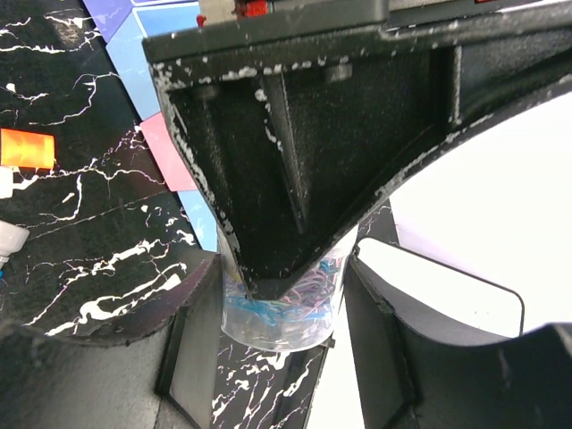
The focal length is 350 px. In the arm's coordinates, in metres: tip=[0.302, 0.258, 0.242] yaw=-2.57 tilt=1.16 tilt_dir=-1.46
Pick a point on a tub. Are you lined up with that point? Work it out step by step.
Tub: pixel (281, 313)
Where the gripper would land if lowered vertically: (105, 257)
Gap right in the image ≈ -0.014 m (measured in the arm's xy plane; from this camera angle, the point appears right of the landing spot)
Gap up in the image ≈ -0.017 m
Image right, in the arm's axes = (cos(yaw), sin(yaw)) = (cos(-2.57), sin(-2.57)) = (-0.841, -0.541)
Image up, in the arm's axes = (-sin(yaw), cos(yaw)) = (0.541, -0.841)
Move = gap right * image right + gap up * image up = -0.014 * (-0.841, -0.541) + (-0.017) * (0.541, -0.841) = (0.003, 0.022) m
Goal = tip + move = (0.302, 0.258) + (0.003, 0.022) = (0.305, 0.280) m
Length of the move = sqrt(0.003^2 + 0.022^2) = 0.022 m
Lined up (within 0.02 m)? 0.022 >= 0.02, so no
